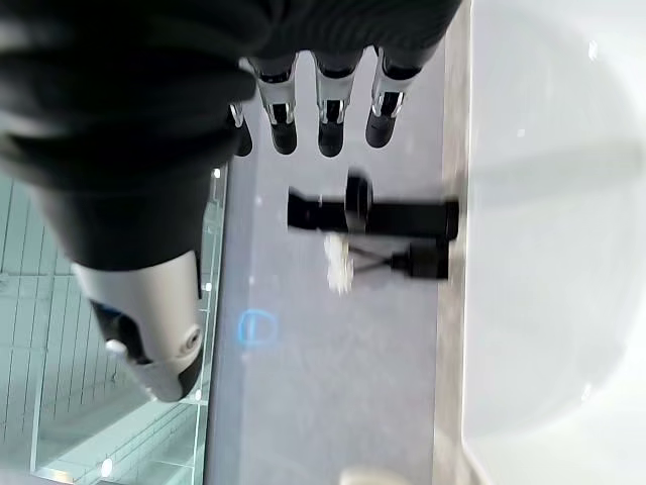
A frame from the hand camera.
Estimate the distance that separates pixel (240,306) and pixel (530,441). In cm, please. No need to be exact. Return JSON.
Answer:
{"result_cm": 34}
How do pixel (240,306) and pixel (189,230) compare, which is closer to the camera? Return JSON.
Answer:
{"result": "pixel (189,230)"}
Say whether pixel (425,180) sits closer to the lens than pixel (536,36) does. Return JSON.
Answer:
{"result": false}
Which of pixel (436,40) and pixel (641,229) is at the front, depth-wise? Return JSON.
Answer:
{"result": "pixel (436,40)"}
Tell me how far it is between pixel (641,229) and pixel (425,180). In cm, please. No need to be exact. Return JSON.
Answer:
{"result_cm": 21}
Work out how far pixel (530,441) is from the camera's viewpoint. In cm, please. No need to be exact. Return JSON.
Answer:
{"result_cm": 25}
